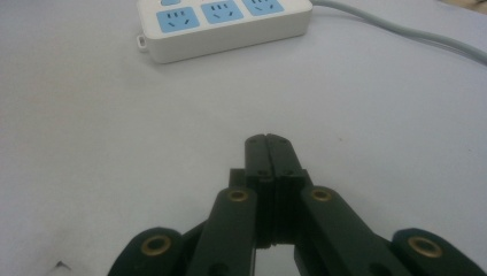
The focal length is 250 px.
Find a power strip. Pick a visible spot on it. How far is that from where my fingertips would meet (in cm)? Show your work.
Where the fingertips would meet: at (262, 152), depth ≈ 11.2 cm
Power strip: at (193, 28), depth ≈ 22.1 cm
Forward = object depth - fingertip depth = 22.1 - 11.2 = 10.9 cm
Right of the fingertips ≈ -5.3 cm
Down from the fingertips ≈ -10.4 cm
Total distance = √(forward² + right² + down²) = √(10.9² + (-5.3)² + (-10.4)²) = 16.0 cm
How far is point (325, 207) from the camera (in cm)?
6.7
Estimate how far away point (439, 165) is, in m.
0.189
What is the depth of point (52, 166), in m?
0.176
